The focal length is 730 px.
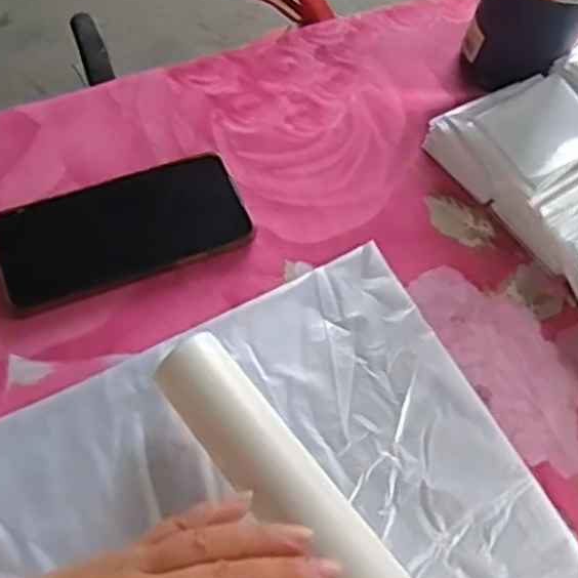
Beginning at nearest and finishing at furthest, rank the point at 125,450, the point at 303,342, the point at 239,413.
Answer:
the point at 239,413
the point at 125,450
the point at 303,342

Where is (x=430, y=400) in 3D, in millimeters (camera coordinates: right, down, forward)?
(82, 63, 444)

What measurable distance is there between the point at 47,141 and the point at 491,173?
312 mm

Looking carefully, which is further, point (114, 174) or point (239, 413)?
point (114, 174)

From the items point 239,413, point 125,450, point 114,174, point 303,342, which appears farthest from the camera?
point 114,174

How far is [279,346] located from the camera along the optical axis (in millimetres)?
450

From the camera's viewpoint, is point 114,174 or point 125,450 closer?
point 125,450

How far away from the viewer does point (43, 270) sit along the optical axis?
452 millimetres

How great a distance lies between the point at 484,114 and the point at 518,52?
83 mm

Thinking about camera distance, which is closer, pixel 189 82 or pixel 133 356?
pixel 133 356

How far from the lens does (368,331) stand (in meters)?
0.46

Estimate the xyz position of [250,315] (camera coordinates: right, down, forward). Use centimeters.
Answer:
(-2.4, 1.5, 45.8)

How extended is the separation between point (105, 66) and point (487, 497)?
1.464ft

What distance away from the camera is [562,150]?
1.606 ft

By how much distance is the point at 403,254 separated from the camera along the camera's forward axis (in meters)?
0.49

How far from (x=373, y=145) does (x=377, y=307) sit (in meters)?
0.13

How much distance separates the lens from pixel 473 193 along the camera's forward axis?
1.696 ft

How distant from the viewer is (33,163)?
1.624 feet

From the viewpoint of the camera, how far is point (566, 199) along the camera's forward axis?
49.4 centimetres

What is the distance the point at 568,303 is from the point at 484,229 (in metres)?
0.07

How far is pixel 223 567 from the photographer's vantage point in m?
0.30

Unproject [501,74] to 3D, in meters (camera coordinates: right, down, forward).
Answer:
(0.164, -0.166, 0.557)

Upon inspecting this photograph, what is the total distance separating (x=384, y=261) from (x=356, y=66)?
18.1 centimetres
